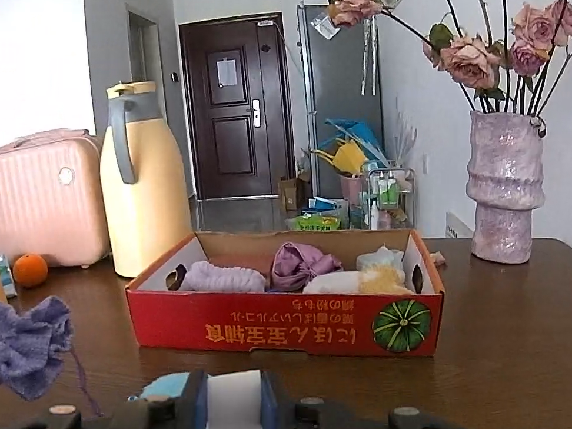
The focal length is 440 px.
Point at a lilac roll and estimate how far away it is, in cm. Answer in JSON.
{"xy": [224, 278], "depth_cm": 54.8}
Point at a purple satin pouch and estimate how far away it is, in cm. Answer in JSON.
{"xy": [295, 263], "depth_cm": 58.7}
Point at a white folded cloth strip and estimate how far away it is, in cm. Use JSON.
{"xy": [235, 423], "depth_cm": 13.7}
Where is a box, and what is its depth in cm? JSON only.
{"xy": [286, 328], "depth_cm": 43.1}
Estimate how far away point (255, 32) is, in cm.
432.3
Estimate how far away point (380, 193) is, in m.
2.029
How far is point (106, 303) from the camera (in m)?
0.615
